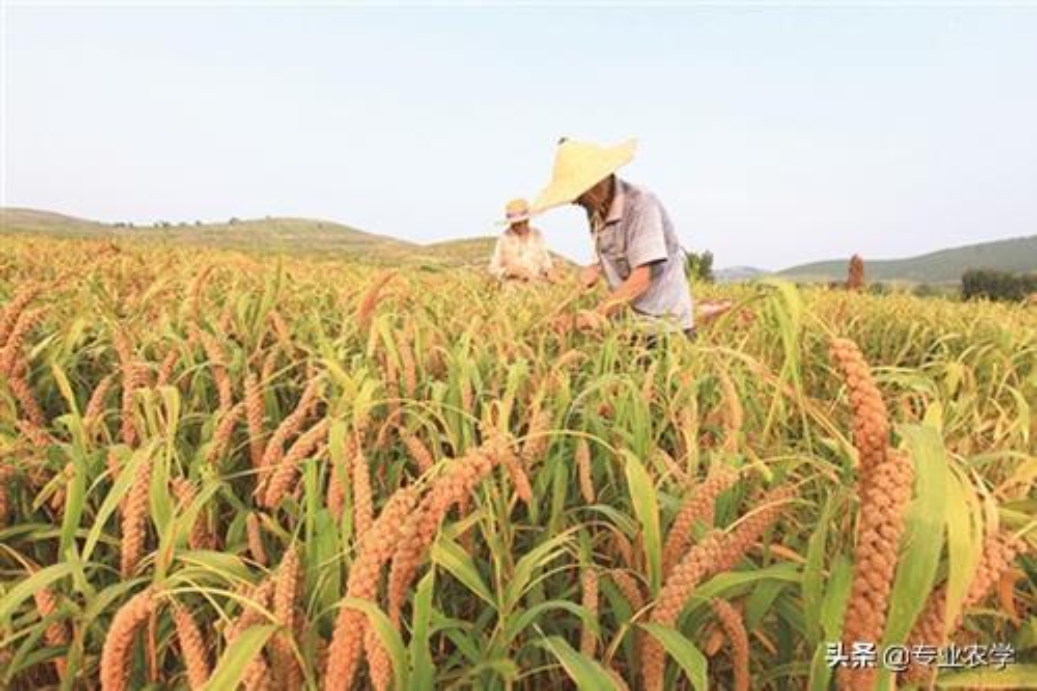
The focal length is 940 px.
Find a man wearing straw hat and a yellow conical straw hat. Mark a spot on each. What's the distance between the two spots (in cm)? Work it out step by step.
Man wearing straw hat: at (623, 237), depth: about 395.8 cm
Yellow conical straw hat: at (581, 171), depth: about 377.9 cm
Gap across the image: about 31.0 cm
Depth gap = 395.8 - 377.9 = 17.9 cm
Total distance = sqrt(gap across the image^2 + depth gap^2) = sqrt(31.0^2 + 17.9^2) = 35.8 cm
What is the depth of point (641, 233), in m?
3.851
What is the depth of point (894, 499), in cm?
141.3
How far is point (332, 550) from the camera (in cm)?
172.5
